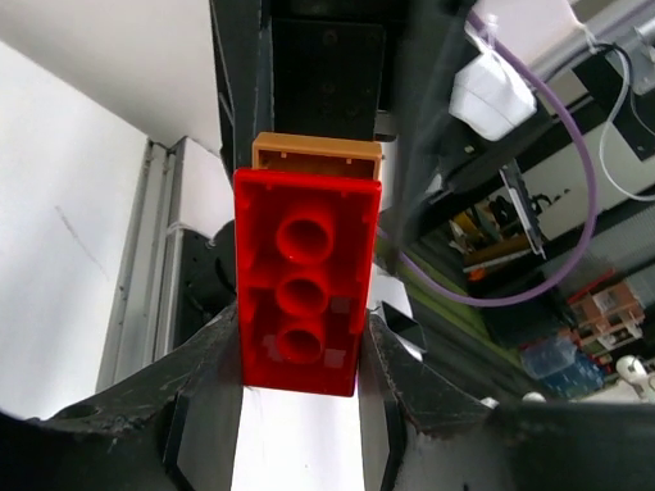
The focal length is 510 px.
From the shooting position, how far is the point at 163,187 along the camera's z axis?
2.404 ft

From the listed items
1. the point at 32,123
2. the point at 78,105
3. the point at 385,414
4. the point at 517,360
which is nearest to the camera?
the point at 385,414

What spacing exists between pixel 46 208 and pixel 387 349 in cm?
54.2

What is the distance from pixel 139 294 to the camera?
58.4 centimetres

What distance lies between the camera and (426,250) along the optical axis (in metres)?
4.078

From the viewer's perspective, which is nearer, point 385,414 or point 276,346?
point 385,414

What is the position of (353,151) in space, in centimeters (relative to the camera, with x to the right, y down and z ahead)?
(0.6, -2.1, 11.3)

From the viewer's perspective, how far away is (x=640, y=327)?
4741 mm

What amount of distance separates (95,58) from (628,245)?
15.360 ft

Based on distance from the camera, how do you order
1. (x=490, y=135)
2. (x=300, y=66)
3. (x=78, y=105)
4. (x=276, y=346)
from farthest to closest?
1. (x=78, y=105)
2. (x=490, y=135)
3. (x=300, y=66)
4. (x=276, y=346)

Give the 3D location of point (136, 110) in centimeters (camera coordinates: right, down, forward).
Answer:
(-28.7, -20.2, 75.8)

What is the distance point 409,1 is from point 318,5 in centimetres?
3.0

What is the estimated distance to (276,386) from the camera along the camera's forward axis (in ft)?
0.457

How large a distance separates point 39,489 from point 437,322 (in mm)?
3675

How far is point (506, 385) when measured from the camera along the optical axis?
3.996 meters

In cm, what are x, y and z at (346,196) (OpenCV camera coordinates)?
(0.4, -1.1, 11.1)

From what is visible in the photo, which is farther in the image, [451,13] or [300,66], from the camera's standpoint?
[300,66]

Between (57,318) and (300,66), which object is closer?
(300,66)

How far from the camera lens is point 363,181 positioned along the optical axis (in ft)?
0.362

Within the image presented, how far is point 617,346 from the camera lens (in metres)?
4.627

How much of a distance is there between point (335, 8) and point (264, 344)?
0.115m

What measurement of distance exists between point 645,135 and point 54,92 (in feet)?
2.601

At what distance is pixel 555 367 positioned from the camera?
14.331 feet
